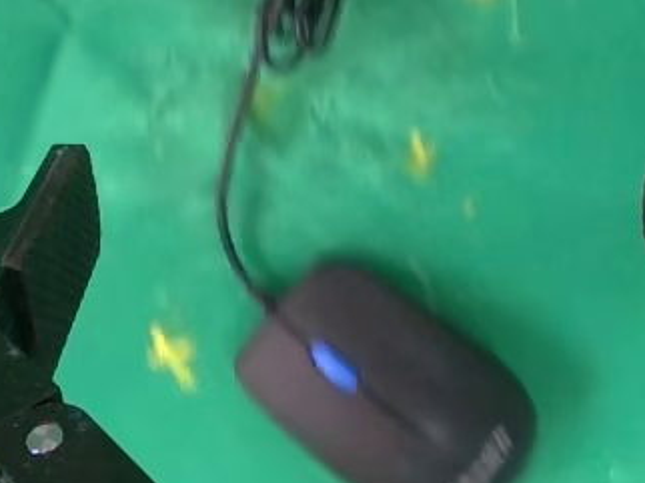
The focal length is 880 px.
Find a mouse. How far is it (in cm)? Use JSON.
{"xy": [399, 401], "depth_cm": 28.7}
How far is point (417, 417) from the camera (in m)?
0.289
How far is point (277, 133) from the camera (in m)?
0.262
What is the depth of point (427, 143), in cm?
27.5
